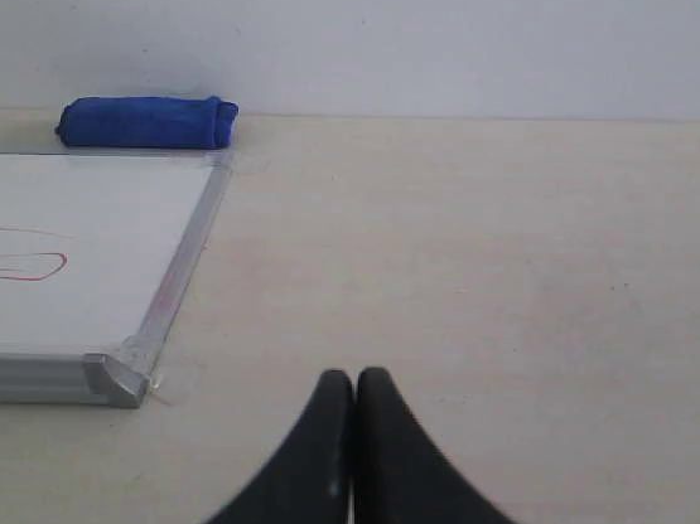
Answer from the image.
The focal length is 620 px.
Estimate the true distance between the board at <73, 261> and the cloth at <149, 121>. (Unit: meters) Tell me briefly.
Answer: Just about 0.186 metres.
Distance of the surface at <531, 18> from the lens, in meters? Tell me briefly.
Answer: Close to 0.587 metres.
Seen from the camera, which is farther off, the board at <73, 261> or the cloth at <149, 121>? Tell me briefly.
Answer: The cloth is the more distant one.
Checking: how far is the surface at <395, 484> from my camera right now, in meters? Tell me briefly.
Answer: It's about 0.078 metres away.
Can you tell how much farther the camera is from the surface at <584, 270> than from the surface at <64, 420>, in meters? Tell me briefly.
Answer: Approximately 0.106 metres.
The surface at <454, 514> nearer to the lens than the surface at <351, 408>?
Answer: Yes
From this vantage point, how far off is the surface at <371, 391>, in meters? Tell me briefly.
Answer: 0.105 metres from the camera.
Distance, the surface at <64, 420> to the surface at <395, 484>, in meters? Tell me briefly.
Answer: Looks like 0.308 metres.
